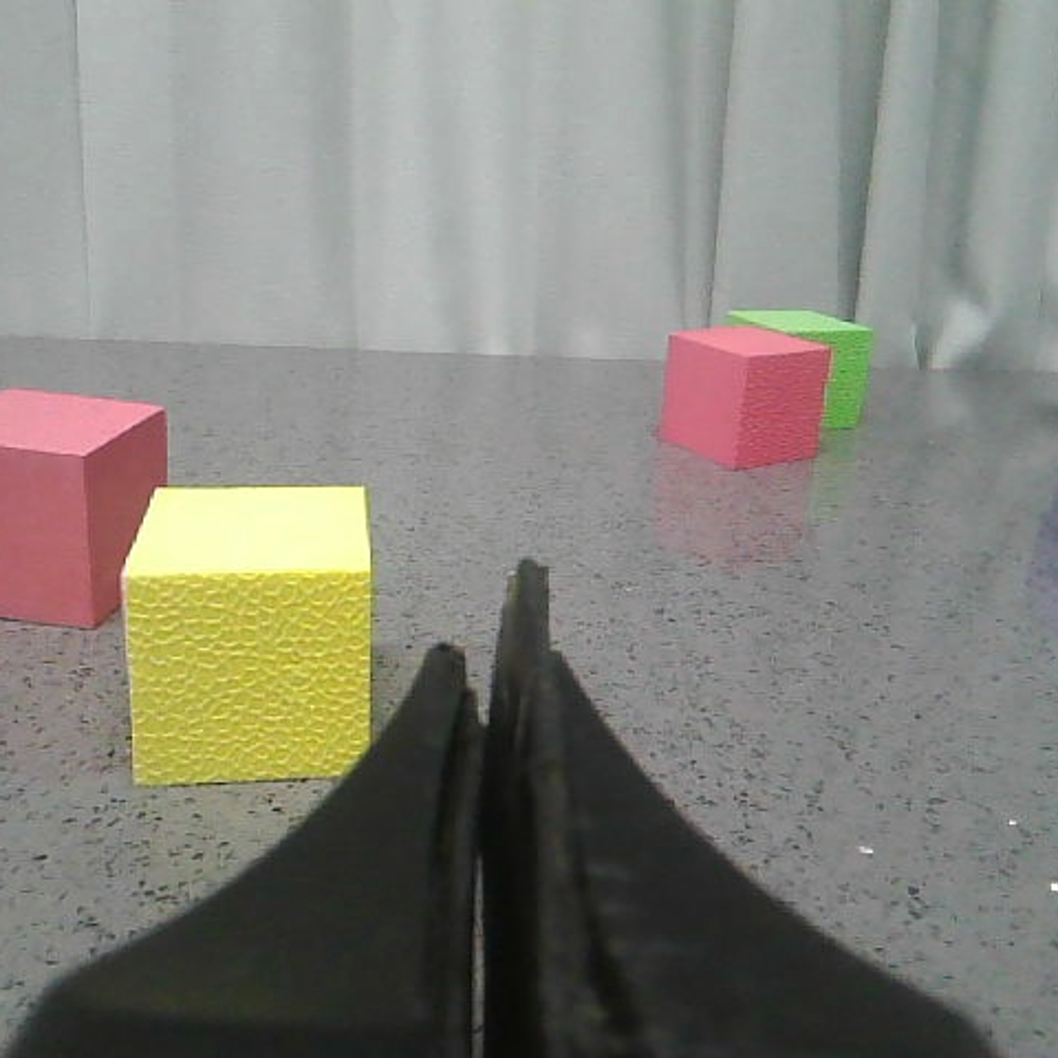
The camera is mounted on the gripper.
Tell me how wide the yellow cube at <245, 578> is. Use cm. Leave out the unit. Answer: 5.9
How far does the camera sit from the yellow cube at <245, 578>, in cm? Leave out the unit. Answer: 26.4
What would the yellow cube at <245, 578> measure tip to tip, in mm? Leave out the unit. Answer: 82
